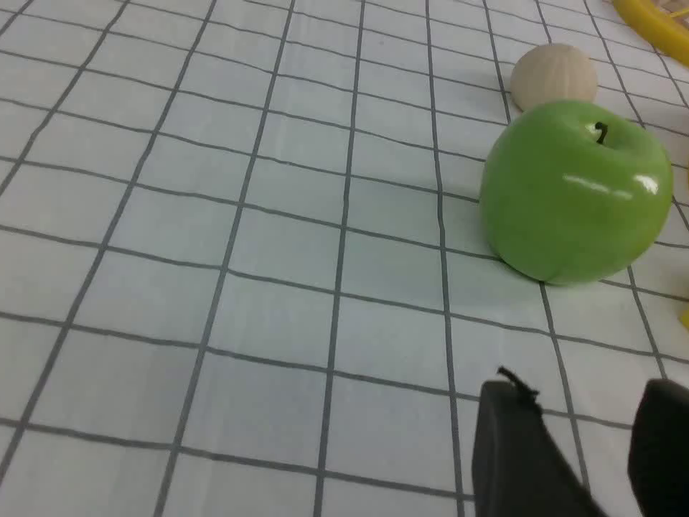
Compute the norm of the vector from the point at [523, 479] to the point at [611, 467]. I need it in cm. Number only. 17.9
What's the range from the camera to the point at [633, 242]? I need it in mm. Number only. 272
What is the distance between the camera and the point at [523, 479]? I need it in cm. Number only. 8.7
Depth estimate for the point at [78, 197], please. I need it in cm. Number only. 26.8
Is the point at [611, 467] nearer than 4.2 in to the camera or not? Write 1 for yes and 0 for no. 0
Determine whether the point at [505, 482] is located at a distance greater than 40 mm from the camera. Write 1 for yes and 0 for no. 1
